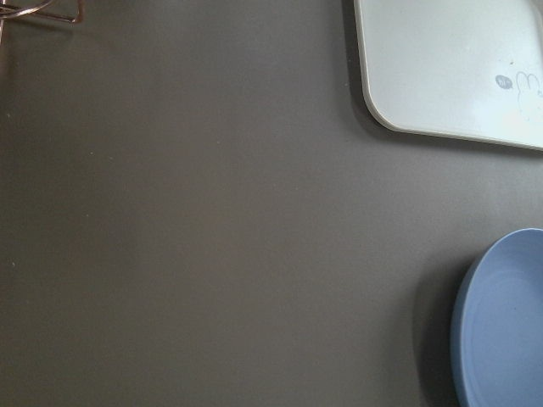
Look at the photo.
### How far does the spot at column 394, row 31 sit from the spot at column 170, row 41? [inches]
About 9 inches.

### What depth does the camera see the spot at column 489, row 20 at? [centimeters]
About 45 centimeters.

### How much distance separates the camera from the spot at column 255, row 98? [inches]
About 12 inches.

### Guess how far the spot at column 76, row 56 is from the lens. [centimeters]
About 26 centimeters.

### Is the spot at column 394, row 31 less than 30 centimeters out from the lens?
No.

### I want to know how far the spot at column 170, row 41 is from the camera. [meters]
About 0.29 meters.

